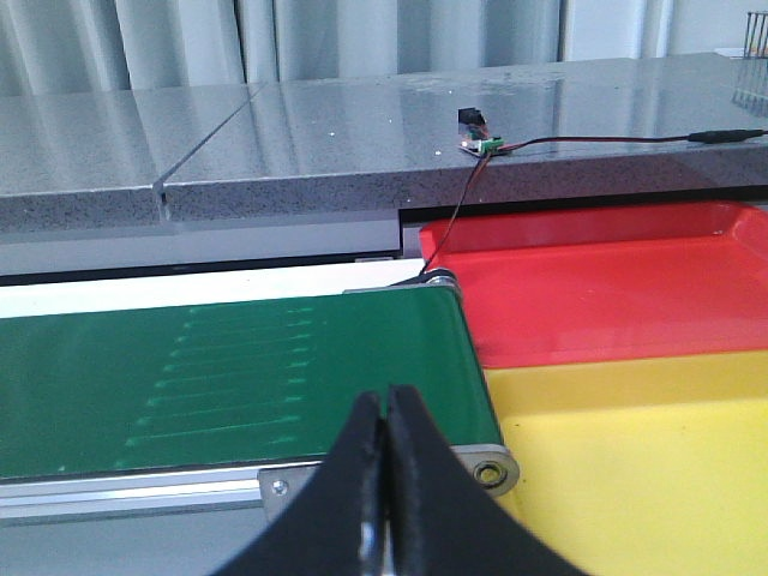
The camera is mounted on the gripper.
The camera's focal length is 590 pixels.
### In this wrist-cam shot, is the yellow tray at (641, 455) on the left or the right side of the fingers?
Right.

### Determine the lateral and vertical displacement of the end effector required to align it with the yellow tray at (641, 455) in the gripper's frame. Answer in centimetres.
Right: 14.6 centimetres / down: 14.7 centimetres.

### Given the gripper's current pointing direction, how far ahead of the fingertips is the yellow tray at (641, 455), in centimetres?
18.7 centimetres.

